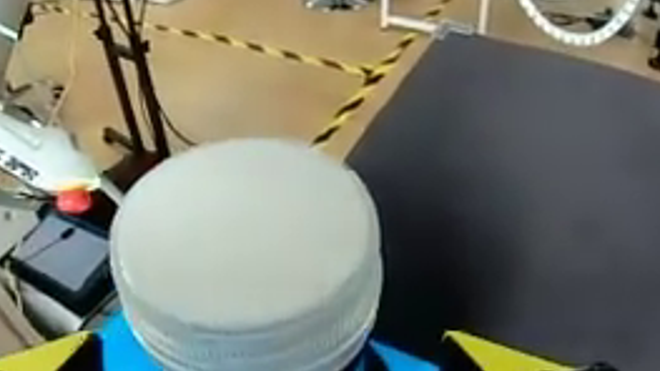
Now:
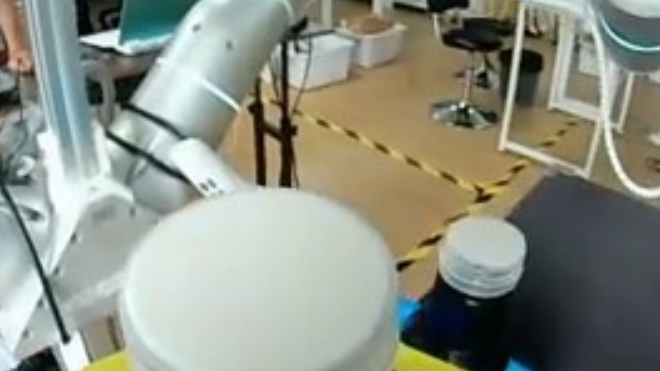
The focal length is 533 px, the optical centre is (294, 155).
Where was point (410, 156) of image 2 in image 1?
[287, 50]
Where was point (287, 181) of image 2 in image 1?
[151, 106]
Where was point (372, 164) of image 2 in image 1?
[249, 66]
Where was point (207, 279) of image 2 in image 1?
moved
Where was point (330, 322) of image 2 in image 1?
moved
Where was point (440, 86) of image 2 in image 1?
out of view
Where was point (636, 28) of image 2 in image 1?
out of view
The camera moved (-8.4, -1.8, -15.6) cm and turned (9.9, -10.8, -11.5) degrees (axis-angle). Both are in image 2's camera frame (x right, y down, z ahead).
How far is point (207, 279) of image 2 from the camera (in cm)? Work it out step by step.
In image 1: it moved, so can't triangulate
Depth by eye ≈ 7.8 cm
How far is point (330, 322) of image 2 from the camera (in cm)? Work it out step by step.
In image 1: it moved, so can't triangulate
Depth by eye ≈ 7.2 cm
